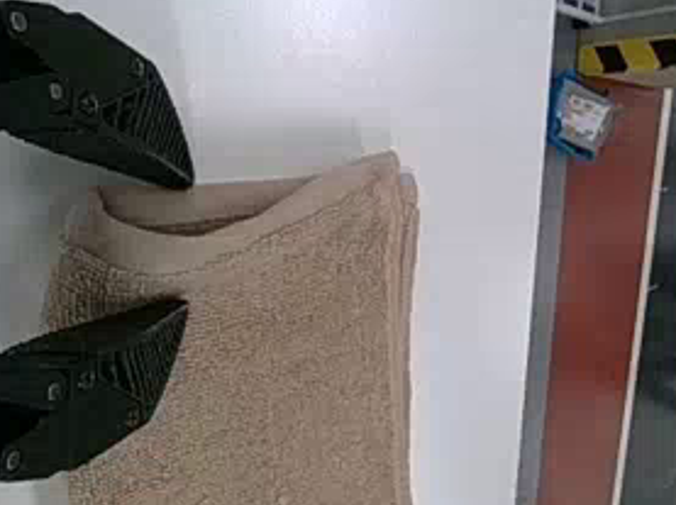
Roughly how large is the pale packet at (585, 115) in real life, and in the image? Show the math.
True span ~ 15.9 cm
Endpoints: (576, 144), (591, 98)
Apparent span = sqrt((591 - 576)**2 + (144 - 98)**2) = 48 px
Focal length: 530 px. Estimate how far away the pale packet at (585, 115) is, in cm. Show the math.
Depth = focal length * true span / apparent span = 530 * 15.9 / 48 = 175.6 cm
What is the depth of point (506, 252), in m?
0.352
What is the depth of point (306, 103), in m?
0.233
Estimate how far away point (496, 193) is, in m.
0.333
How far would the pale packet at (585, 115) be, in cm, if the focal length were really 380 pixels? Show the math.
Depth = focal length * true span / apparent span = 380 * 15.9 / 48 = 125.9 cm
